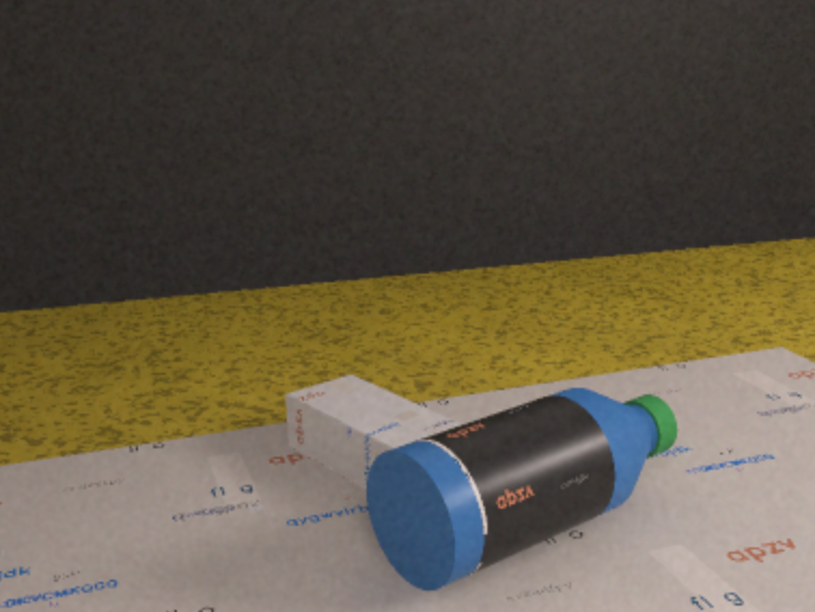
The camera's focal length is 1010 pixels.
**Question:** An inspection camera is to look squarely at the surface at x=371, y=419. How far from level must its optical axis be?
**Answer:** 90 deg

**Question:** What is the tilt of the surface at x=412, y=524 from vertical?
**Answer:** 0 deg

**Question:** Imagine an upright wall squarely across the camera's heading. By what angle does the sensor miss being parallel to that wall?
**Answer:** 17 deg

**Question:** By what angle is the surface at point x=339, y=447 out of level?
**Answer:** 90 deg

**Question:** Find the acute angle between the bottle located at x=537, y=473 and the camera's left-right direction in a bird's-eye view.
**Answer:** 37 deg

